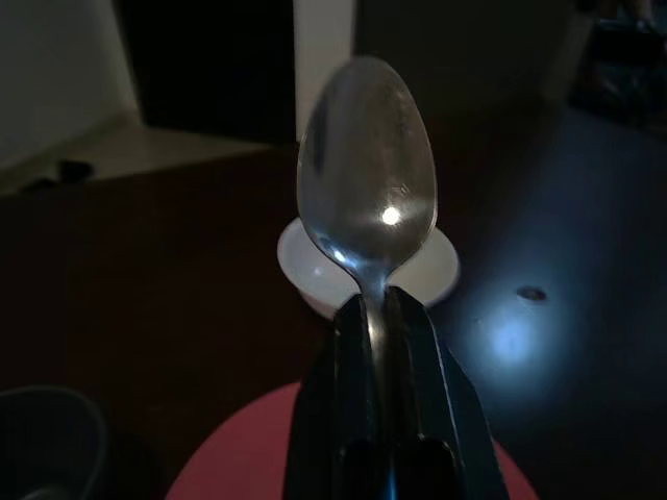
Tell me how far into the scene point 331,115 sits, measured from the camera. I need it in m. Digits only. 0.12
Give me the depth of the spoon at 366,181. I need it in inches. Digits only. 4
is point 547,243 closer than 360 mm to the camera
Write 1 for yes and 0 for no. 0
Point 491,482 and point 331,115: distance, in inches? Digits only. 4
